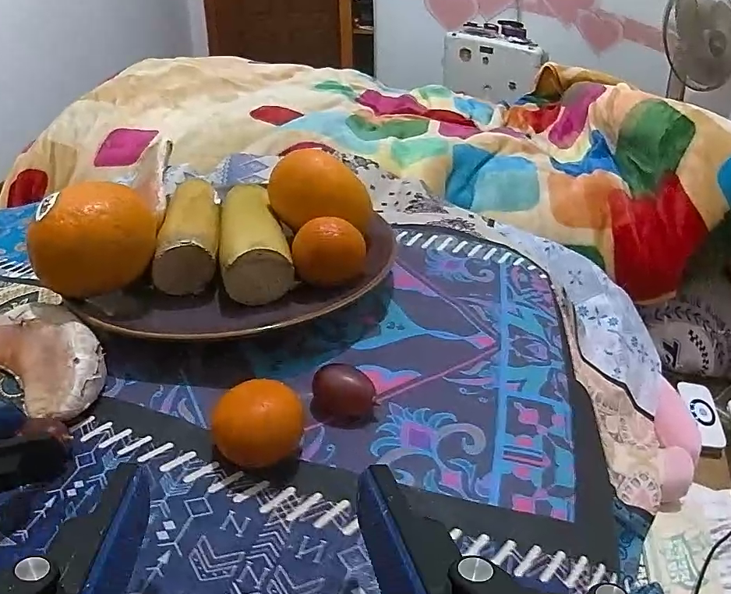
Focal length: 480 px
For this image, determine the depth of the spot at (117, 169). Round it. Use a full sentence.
In camera coordinates, the spot at (117, 169) has a depth of 58 cm.
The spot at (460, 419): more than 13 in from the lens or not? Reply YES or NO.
NO.
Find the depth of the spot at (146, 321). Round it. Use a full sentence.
The spot at (146, 321) lies at roughly 22 cm from the camera.
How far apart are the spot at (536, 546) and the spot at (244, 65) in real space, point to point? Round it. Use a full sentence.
The 3D distance between the spot at (536, 546) and the spot at (244, 65) comes to 107 cm.
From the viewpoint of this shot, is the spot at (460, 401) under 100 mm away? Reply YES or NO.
NO.
